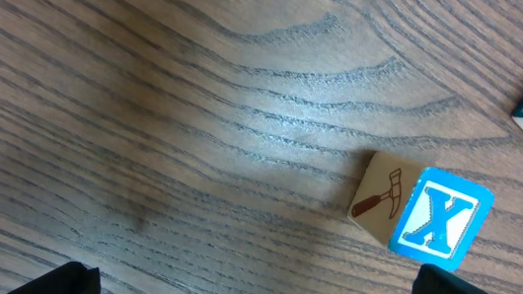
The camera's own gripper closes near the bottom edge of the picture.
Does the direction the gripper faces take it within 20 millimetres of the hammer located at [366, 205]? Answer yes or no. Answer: No.
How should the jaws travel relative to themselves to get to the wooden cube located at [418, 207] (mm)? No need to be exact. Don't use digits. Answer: Fifty-eight millimetres right, fifteen millimetres up, eighteen millimetres forward.
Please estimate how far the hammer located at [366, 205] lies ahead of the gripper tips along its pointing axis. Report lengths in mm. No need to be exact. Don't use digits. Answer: Thirty-four millimetres.
